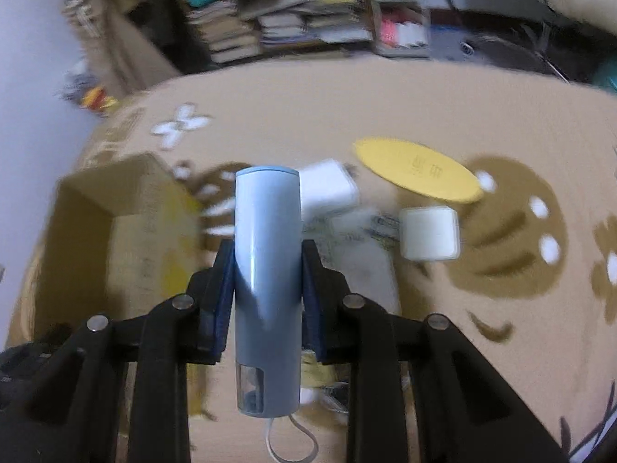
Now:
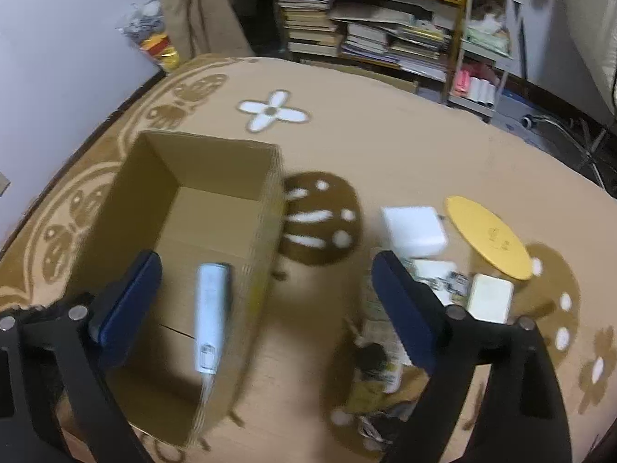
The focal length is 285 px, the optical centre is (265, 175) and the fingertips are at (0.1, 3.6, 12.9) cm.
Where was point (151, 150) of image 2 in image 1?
[77, 193]
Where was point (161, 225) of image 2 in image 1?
[105, 254]
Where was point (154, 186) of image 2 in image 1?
[90, 224]
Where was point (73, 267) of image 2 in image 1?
[36, 308]
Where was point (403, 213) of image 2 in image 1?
[304, 175]
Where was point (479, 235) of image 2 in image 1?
[400, 170]
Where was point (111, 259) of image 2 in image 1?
[67, 294]
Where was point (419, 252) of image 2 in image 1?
[331, 209]
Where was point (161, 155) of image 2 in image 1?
[87, 195]
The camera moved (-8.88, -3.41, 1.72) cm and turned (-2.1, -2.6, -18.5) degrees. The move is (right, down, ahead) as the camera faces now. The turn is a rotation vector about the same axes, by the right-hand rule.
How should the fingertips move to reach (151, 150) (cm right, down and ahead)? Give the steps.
Match in image 1: (77, 193)
Lens distortion: too large to triangulate
Depth ≈ 27.7 cm
Right of the camera ≈ -11.8 cm
Down from the camera ≈ -2.5 cm
Offset = (right, down, depth) - fingertips = (-11.8, -2.5, 27.7) - (0.1, 3.6, 12.9) = (-11.9, -6.1, 14.8) cm
Would the fingertips close on that exact spot? no
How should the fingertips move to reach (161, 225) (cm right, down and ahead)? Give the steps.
Match in image 1: (105, 254)
Lens distortion: too large to triangulate
Depth ≈ 31.4 cm
Right of the camera ≈ -12.2 cm
Down from the camera ≈ 5.9 cm
Offset = (right, down, depth) - fingertips = (-12.2, 5.9, 31.4) - (0.1, 3.6, 12.9) = (-12.3, 2.3, 18.5) cm
Would the fingertips close on that exact spot? no
